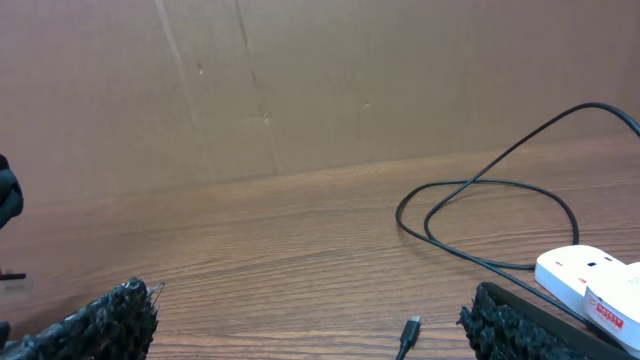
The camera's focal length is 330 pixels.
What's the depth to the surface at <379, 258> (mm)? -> 382 millimetres.
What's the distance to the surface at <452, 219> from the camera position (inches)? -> Somewhere near 16.7 inches.
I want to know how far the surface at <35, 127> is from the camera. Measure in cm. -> Close to 67.5 centimetres.
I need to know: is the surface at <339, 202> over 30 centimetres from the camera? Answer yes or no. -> Yes.
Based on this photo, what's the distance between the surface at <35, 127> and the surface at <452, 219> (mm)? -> Roughly 825 millimetres.
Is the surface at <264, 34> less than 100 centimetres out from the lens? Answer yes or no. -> Yes.
